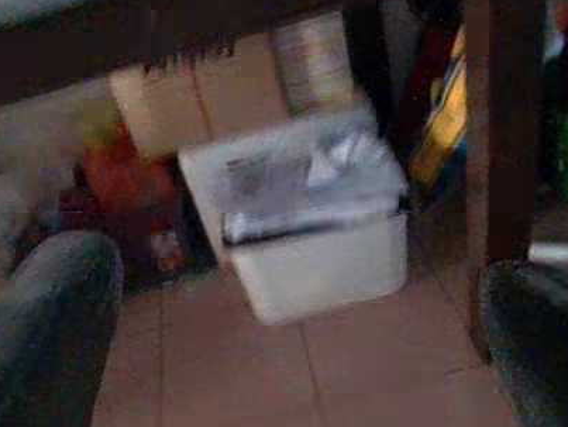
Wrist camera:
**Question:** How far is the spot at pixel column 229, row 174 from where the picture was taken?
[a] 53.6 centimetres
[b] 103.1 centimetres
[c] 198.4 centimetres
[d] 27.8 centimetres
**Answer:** b

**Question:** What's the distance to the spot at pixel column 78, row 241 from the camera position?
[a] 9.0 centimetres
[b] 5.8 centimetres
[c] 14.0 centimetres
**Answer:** a

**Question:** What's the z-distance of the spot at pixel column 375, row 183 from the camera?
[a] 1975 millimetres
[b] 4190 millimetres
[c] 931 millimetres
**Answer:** c

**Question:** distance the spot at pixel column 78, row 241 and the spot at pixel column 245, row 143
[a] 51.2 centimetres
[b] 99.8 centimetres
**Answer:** b

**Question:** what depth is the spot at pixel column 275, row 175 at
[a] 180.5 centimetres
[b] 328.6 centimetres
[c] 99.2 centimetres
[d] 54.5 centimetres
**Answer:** c

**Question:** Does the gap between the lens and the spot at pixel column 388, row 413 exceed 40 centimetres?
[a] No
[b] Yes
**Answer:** b

